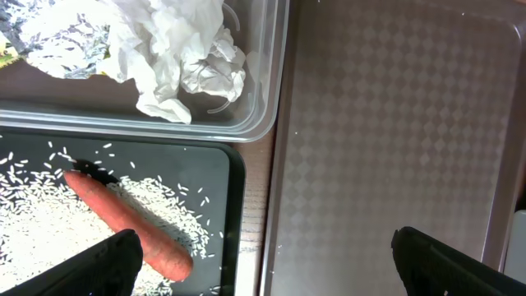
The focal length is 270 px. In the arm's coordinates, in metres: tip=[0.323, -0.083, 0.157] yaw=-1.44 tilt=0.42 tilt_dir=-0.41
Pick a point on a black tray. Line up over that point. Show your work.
Black tray: at (226, 181)
Spot straight below the gripper: (225, 167)
Offset right in the picture ≈ 0.000 m
Offset up in the picture ≈ -0.013 m
Picture right, in the arm's axes = (cos(yaw), sin(yaw)) = (cos(-1.44), sin(-1.44)) = (0.130, -0.991)
Picture up, in the arm's axes = (-sin(yaw), cos(yaw)) = (0.991, 0.130)
Move = offset right × picture right + offset up × picture up = 0.000 × (0.130, -0.991) + (-0.013) × (0.991, 0.130) = (-0.013, -0.002) m
Target = tip + move = (0.323, -0.083) + (-0.013, -0.002) = (0.310, -0.085) m
Distance to move = √((-0.013)² + (-0.002)²) = 0.013 m
Already lined up (within 0.02 m)? 0.013 < 0.02, so yes
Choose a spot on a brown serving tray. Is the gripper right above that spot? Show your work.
Brown serving tray: at (394, 123)
Spot straight below the gripper: (225, 167)
Offset right in the picture ≈ 0.180 m
Offset up in the picture ≈ 0.043 m
Picture right, in the arm's axes = (cos(yaw), sin(yaw)) = (cos(-1.44), sin(-1.44)) = (0.130, -0.991)
Picture up, in the arm's axes = (-sin(yaw), cos(yaw)) = (0.991, 0.130)
Move = offset right × picture right + offset up × picture up = 0.180 × (0.130, -0.991) + 0.043 × (0.991, 0.130) = (0.066, -0.173) m
Target = tip + move = (0.323, -0.083) + (0.066, -0.173) = (0.389, -0.256) m
Distance to move = √(0.066² + (-0.173)²) = 0.185 m
Lined up (within 0.02 m)? 0.185 ≥ 0.02, so no
